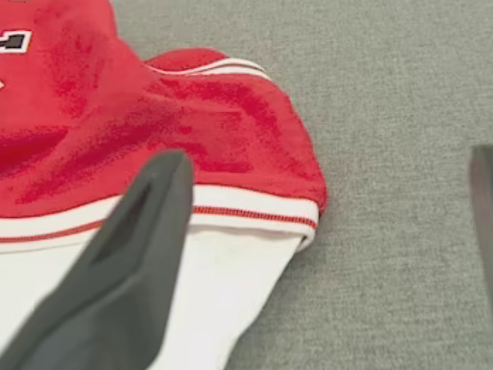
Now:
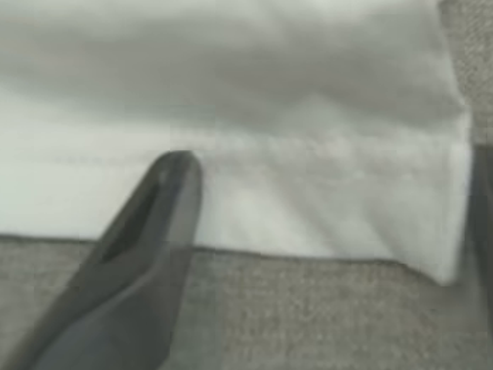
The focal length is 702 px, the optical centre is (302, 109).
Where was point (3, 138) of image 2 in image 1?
out of view
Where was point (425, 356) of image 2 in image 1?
out of view
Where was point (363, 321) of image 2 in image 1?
out of view
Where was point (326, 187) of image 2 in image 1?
out of view
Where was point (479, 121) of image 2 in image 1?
out of view
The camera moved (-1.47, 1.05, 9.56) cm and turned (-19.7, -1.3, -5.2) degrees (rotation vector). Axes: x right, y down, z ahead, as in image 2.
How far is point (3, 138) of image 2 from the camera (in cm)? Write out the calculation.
Match in image 1: out of view, so can't triangulate
Depth: about 11.3 cm
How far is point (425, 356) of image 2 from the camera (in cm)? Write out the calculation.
Match in image 1: out of view, so can't triangulate
Depth: about 9.4 cm
